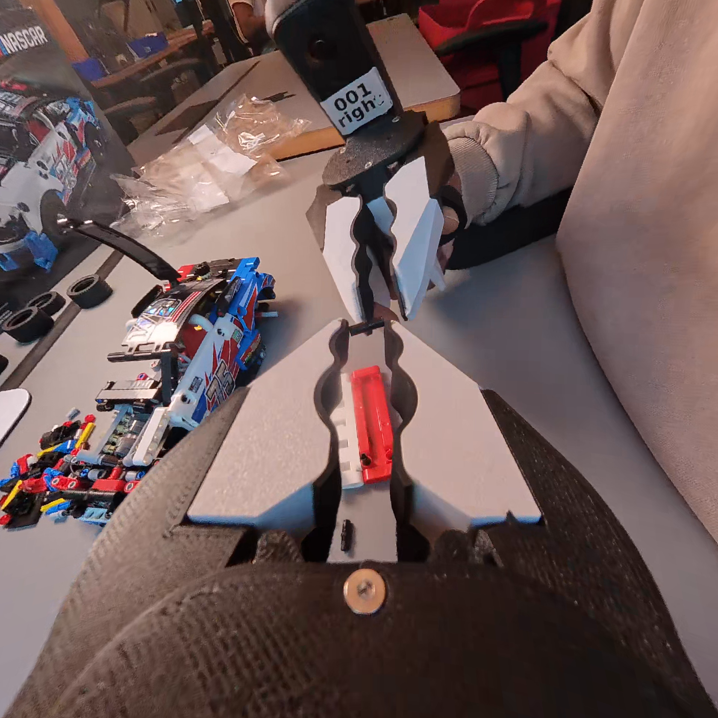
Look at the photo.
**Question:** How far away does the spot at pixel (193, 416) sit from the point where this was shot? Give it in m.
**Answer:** The spot at pixel (193, 416) sits about 0.244 metres away.

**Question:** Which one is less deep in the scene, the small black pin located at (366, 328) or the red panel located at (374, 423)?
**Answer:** Pretty sure it's the small black pin.

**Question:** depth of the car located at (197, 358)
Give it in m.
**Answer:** I'd say 0.263 metres.

